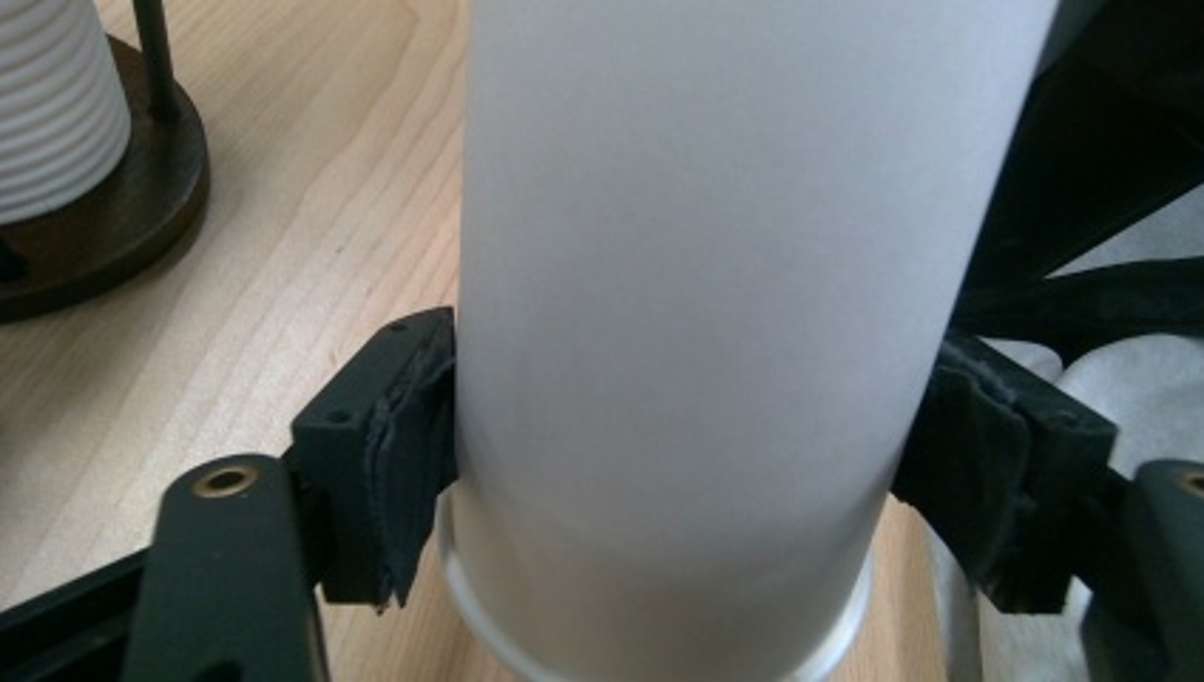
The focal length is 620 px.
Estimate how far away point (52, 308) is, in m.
0.152
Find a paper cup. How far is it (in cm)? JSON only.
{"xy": [736, 152], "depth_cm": 5.5}
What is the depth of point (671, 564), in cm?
7.5
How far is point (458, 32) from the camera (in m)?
0.273
